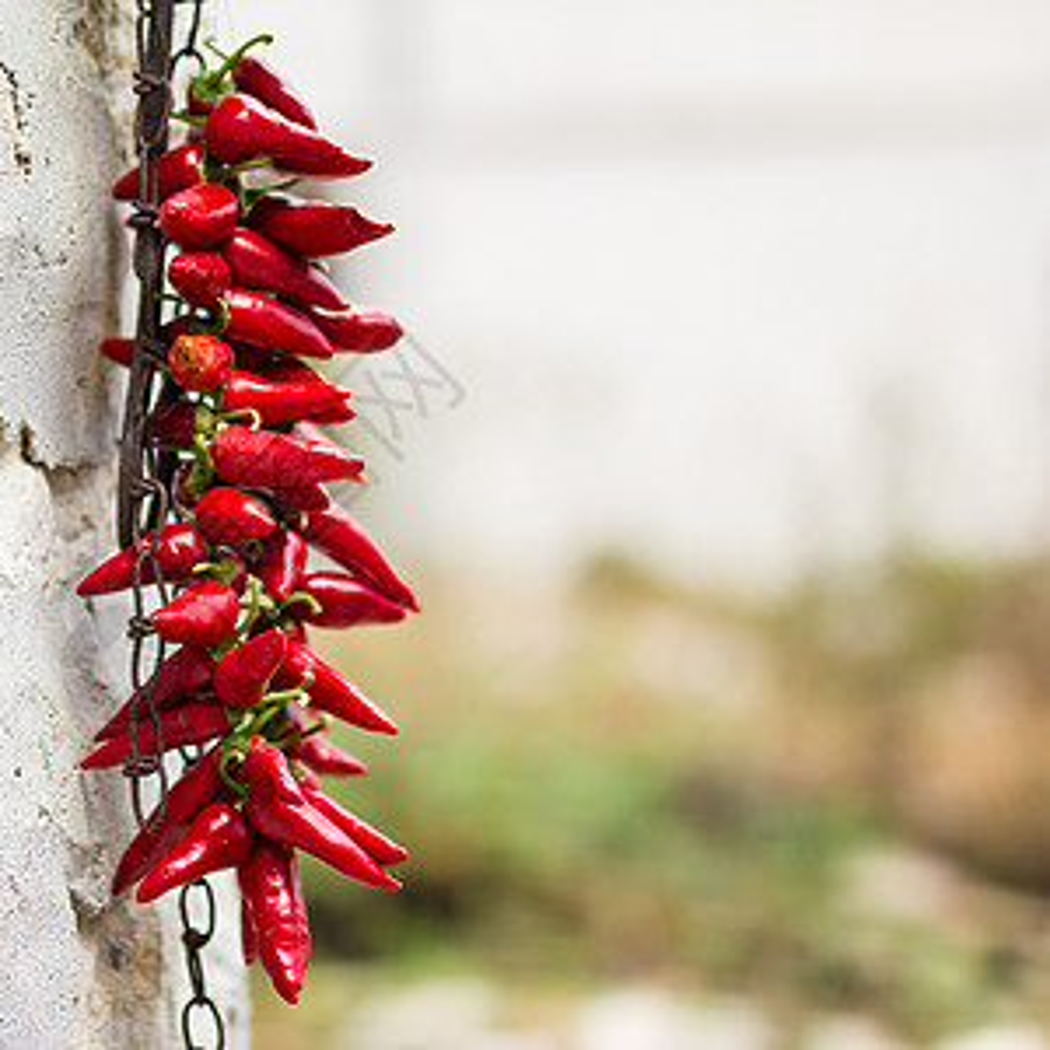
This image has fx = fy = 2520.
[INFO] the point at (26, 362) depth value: 97.5 centimeters
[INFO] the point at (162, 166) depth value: 100.2 centimeters
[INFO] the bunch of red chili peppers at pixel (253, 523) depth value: 96.9 centimeters
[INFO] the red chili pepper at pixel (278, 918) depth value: 97.0 centimeters
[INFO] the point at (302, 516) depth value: 102.8 centimeters
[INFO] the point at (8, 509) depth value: 96.5 centimeters
